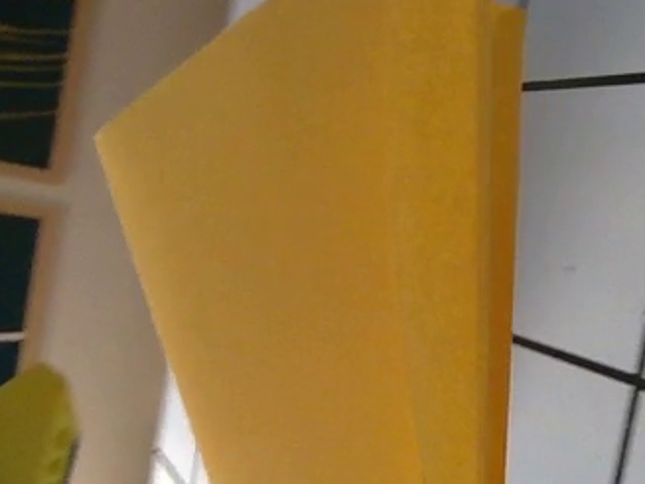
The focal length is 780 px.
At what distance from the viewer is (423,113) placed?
98 mm

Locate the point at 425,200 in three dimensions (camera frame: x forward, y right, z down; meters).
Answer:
(0.099, 0.013, -0.005)

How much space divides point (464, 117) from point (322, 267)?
0.112ft

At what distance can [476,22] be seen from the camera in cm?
9.3

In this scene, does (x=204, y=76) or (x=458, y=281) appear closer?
(x=458, y=281)

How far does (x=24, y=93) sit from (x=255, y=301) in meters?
0.65

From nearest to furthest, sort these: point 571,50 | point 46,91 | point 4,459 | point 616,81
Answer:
point 616,81 < point 571,50 < point 4,459 < point 46,91

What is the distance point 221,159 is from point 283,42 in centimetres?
2.1

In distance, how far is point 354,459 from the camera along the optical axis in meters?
0.12

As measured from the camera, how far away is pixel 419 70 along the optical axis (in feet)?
0.32

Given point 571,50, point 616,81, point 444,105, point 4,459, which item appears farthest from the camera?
point 4,459

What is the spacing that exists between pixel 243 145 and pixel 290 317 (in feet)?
0.09

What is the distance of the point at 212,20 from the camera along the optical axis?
0.76 metres

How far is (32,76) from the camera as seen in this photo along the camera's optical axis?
0.71 metres

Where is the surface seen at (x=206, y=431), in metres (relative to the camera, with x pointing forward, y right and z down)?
(0.138, -0.020, 0.033)

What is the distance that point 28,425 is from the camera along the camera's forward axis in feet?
1.06

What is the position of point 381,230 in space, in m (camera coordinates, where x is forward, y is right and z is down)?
(0.109, 0.008, -0.002)

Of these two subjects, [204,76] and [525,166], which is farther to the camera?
[525,166]

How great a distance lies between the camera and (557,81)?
0.30 metres

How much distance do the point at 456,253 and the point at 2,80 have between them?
68.5 cm

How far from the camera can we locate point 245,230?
0.12 metres

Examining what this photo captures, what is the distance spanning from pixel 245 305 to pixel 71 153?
644mm

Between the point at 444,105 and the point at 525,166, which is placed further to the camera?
the point at 525,166
